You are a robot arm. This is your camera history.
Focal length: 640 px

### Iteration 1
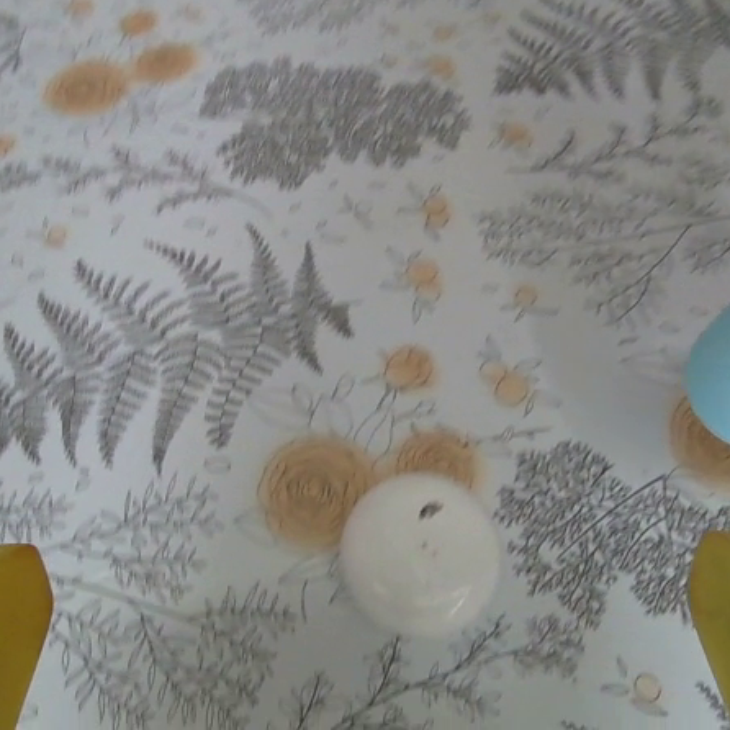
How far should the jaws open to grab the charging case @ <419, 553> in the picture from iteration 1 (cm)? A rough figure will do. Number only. 5

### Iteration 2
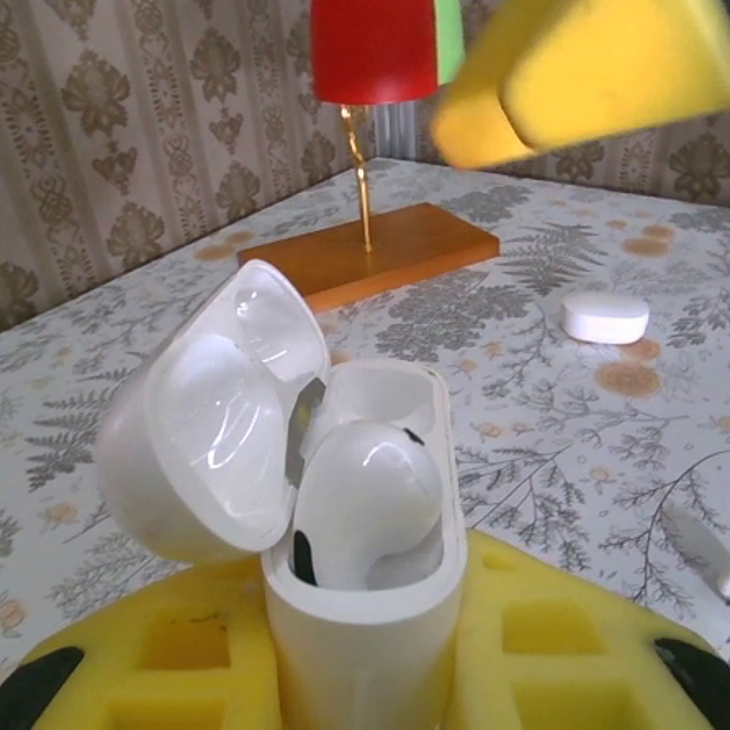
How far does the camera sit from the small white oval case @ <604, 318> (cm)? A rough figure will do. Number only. 44
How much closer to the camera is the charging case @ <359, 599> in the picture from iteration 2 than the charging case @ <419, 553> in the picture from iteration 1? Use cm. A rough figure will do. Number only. 13
